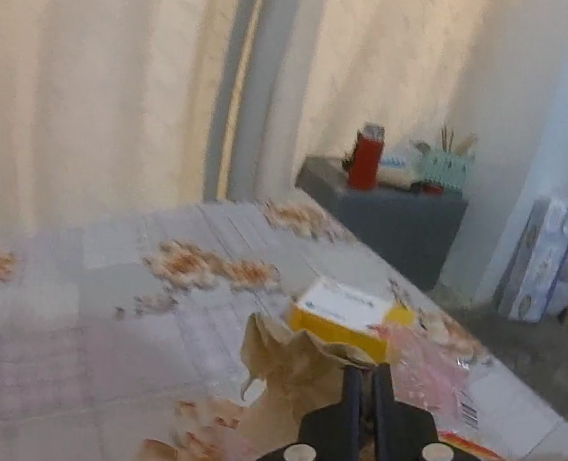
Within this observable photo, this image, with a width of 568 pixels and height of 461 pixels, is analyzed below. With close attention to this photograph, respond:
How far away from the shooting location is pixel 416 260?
1335 millimetres

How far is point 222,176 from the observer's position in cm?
113.6

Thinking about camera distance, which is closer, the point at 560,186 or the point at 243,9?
the point at 243,9

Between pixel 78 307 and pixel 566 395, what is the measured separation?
1384 mm

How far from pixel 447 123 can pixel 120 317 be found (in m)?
1.48

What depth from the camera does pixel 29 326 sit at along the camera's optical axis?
0.34 m

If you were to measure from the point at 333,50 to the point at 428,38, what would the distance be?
42.0 cm

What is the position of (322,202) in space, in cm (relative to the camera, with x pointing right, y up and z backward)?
(11.6, 8.4, -117.5)

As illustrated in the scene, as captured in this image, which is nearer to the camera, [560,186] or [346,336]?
[346,336]

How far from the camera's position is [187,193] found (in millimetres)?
1114

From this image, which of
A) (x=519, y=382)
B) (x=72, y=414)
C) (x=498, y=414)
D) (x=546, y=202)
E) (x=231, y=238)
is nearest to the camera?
(x=72, y=414)

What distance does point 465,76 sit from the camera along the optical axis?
1.37m

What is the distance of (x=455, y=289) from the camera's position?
1508 mm

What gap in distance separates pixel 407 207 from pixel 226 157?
22.91 inches

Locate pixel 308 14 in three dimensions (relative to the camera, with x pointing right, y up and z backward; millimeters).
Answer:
(40, 599, -959)

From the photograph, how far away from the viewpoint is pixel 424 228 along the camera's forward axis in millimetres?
1273

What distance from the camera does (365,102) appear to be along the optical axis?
4.312 ft
